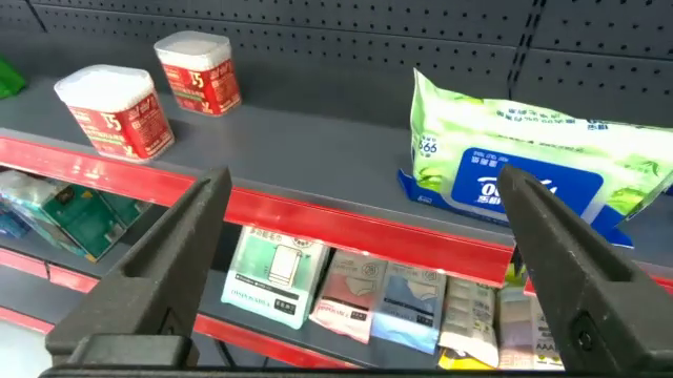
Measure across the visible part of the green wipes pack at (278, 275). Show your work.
True size ≈ 17.8 cm
Edge pixels: (233, 261), (316, 288)
Size in the image = √((316 − 233)² + (288 − 261)²) = 87 px
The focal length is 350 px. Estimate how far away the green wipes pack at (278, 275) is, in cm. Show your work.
Depth = focal length × true size / size in the image = 350 × 17.8 / 87 = 71.6 cm
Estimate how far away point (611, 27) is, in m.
0.412
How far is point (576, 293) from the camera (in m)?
0.082
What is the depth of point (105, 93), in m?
0.353
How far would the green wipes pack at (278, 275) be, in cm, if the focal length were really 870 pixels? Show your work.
Depth = focal length × true size / size in the image = 870 × 17.8 / 87 = 178.0 cm
